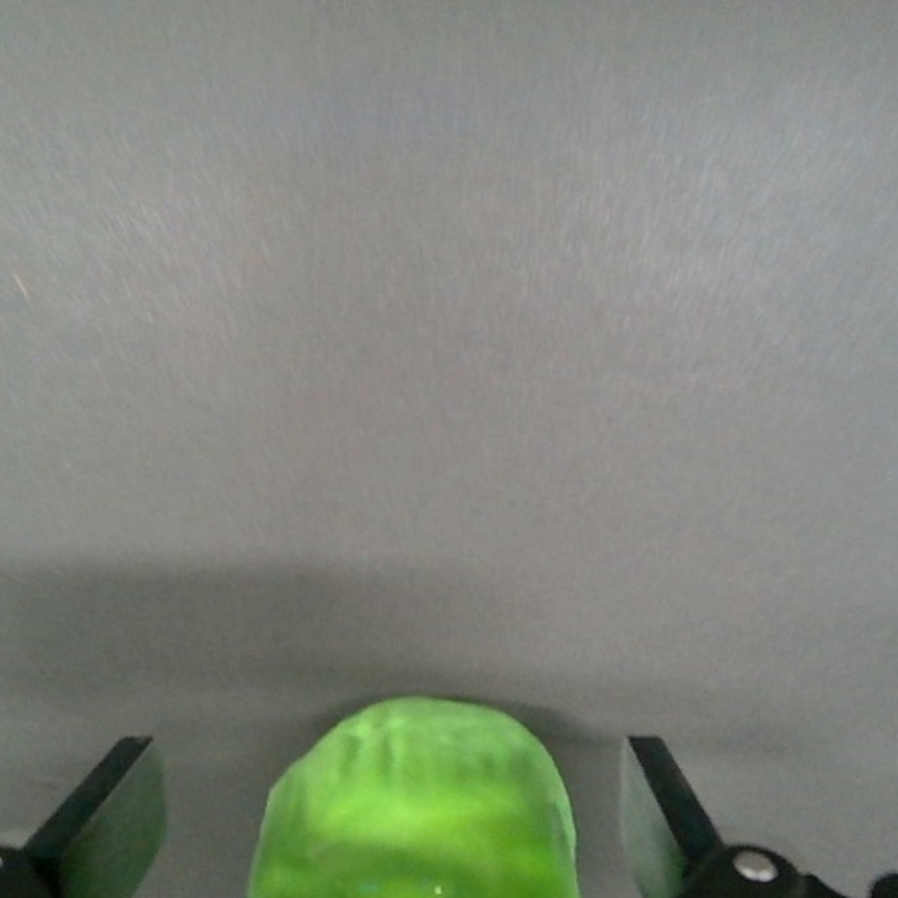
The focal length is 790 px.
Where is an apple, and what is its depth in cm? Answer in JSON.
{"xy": [413, 840], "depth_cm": 13.1}
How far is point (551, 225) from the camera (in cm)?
18.4
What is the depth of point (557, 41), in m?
0.182
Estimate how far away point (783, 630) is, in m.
0.187
